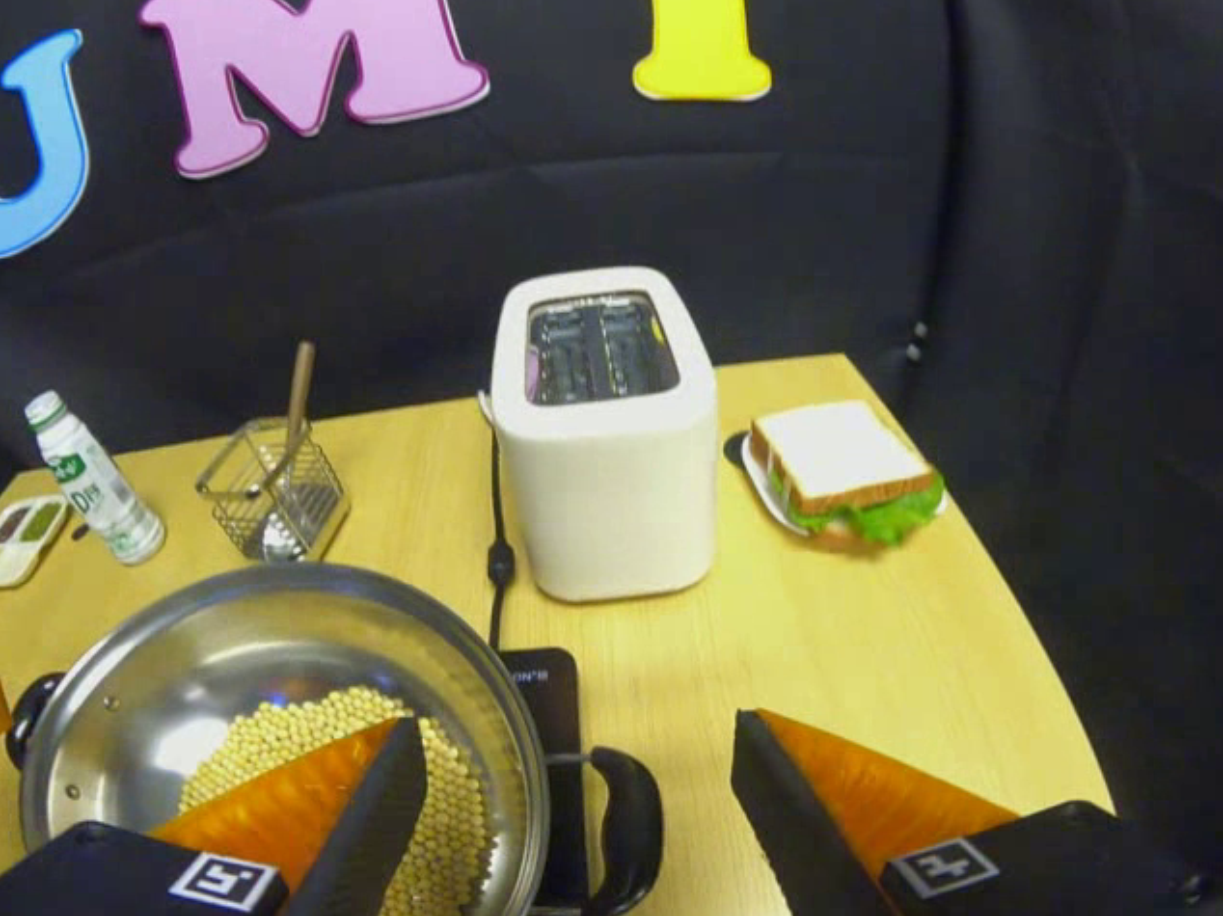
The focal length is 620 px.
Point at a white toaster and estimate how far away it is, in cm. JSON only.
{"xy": [606, 413], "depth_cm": 31.1}
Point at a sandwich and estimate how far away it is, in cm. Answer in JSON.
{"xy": [853, 481], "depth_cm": 38.1}
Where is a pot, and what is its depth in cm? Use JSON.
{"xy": [271, 635], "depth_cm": 30.2}
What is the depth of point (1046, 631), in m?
0.680
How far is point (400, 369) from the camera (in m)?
0.744
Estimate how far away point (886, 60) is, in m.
0.516
